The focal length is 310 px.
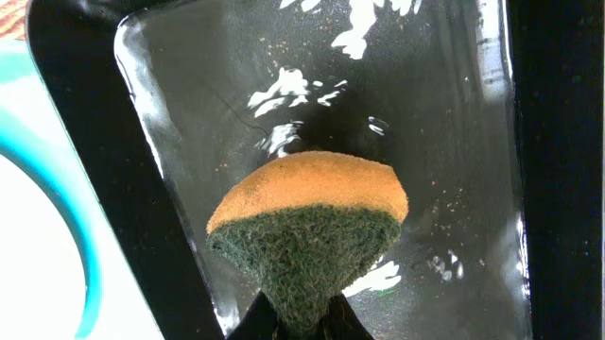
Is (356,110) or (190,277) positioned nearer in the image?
(356,110)

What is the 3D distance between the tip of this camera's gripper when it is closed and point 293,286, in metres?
0.03

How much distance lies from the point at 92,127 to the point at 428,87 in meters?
0.15

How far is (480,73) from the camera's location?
13.1 cm

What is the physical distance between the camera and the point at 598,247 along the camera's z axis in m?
0.11

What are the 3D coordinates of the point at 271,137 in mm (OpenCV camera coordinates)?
(-14, -15, 150)

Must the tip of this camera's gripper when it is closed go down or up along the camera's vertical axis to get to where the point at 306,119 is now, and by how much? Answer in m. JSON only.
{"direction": "up", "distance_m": 0.058}

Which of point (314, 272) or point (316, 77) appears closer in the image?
point (314, 272)

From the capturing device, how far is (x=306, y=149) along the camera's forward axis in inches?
5.85

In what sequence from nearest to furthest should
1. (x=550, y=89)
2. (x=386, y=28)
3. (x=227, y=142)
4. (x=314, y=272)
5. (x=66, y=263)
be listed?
(x=314, y=272) → (x=550, y=89) → (x=386, y=28) → (x=227, y=142) → (x=66, y=263)

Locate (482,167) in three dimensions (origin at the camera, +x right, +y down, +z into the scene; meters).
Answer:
(0.085, -0.001, 0.142)

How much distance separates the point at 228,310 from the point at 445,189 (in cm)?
14.1

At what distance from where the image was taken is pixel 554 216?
12.5cm

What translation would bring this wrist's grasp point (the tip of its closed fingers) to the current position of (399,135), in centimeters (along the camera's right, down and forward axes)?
(4.7, -5.0, 4.8)

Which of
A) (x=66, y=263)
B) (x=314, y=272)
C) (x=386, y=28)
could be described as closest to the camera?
(x=314, y=272)

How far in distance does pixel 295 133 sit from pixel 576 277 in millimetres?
130

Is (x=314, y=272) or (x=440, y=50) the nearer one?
(x=314, y=272)

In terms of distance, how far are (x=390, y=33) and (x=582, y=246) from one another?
0.11 metres

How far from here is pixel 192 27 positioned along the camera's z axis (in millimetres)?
139

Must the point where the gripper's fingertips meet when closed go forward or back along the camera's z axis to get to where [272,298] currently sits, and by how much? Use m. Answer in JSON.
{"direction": "back", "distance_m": 0.028}

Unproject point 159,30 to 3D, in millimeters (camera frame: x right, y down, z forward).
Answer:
(-65, -64, 141)

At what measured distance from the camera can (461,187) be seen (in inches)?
5.78

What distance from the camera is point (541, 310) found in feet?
0.49

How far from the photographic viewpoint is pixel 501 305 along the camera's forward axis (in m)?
0.16

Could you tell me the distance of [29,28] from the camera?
0.11m

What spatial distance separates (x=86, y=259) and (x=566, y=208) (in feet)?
0.82

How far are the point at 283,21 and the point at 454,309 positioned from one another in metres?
0.17
